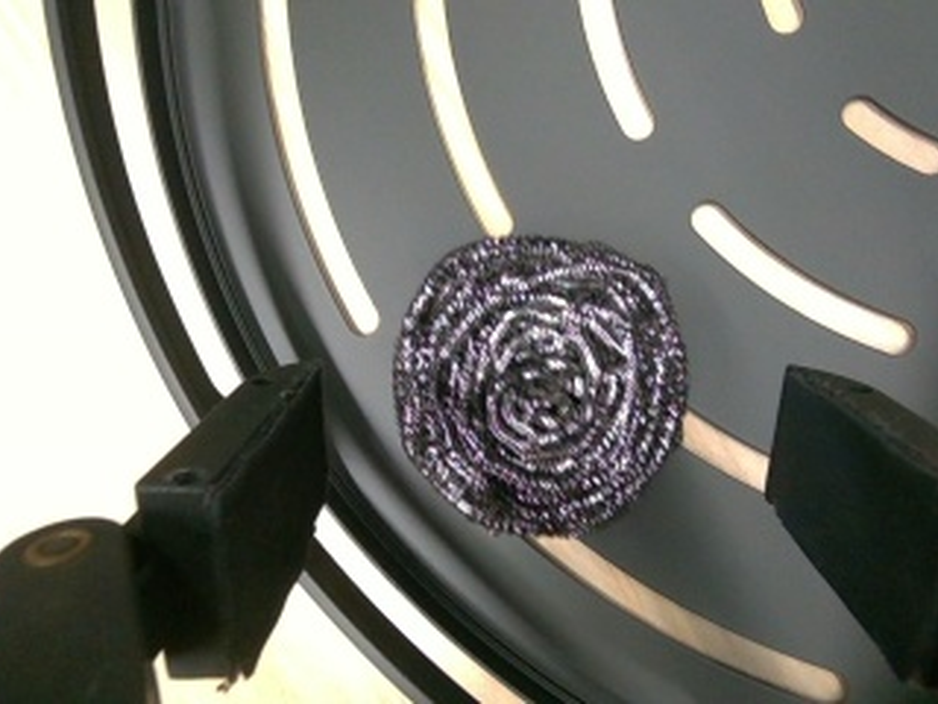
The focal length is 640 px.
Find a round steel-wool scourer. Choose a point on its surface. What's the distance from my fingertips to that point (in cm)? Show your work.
Where the fingertips would meet: at (536, 388), depth ≈ 11.2 cm
Round steel-wool scourer: at (540, 350), depth ≈ 11.5 cm
Ahead = object depth − fingertip depth = 11.5 − 11.2 = 0.3 cm
Right of the fingertips ≈ 0.1 cm
Down from the fingertips ≈ -0.7 cm
Straight-line distance = √(ahead² + right² + down²) = √(0.3² + 0.1² + (-0.7)²) = 0.8 cm
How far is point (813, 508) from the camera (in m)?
0.089
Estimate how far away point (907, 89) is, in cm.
14.3
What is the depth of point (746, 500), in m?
0.150
